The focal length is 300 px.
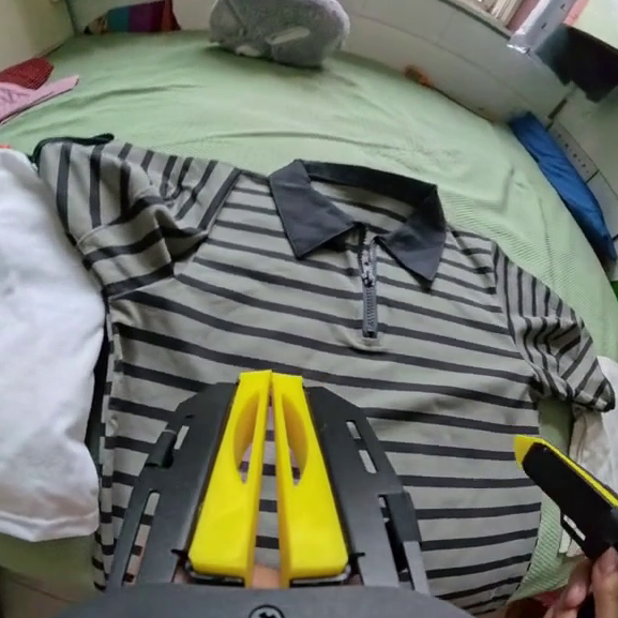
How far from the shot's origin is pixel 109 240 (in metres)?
0.274

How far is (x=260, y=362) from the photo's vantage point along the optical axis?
331 millimetres

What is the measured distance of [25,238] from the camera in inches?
8.54

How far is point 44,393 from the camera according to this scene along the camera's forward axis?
0.177 meters

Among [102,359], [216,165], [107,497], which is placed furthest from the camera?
[216,165]

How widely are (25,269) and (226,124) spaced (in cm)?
49.2

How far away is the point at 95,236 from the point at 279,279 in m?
0.222

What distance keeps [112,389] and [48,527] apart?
5.73 inches

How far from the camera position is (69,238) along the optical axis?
25.5cm

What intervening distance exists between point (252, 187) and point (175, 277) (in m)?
0.215

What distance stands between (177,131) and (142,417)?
0.533 metres

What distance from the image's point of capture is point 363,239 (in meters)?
0.443

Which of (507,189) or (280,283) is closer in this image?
(280,283)

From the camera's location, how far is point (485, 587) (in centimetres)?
25.3

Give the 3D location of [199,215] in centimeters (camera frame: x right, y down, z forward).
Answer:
(-14.3, -13.2, 39.3)

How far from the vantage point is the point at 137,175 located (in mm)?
295

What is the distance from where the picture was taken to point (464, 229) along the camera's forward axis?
536 mm

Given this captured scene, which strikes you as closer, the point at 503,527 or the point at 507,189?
the point at 503,527

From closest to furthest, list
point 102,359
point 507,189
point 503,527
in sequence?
point 102,359, point 503,527, point 507,189

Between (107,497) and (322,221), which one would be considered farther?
(322,221)

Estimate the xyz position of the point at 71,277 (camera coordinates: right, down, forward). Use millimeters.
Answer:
(-230, -45, 243)

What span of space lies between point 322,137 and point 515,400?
609mm

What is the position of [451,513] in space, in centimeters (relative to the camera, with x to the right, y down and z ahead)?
(18.4, 23.3, 28.7)
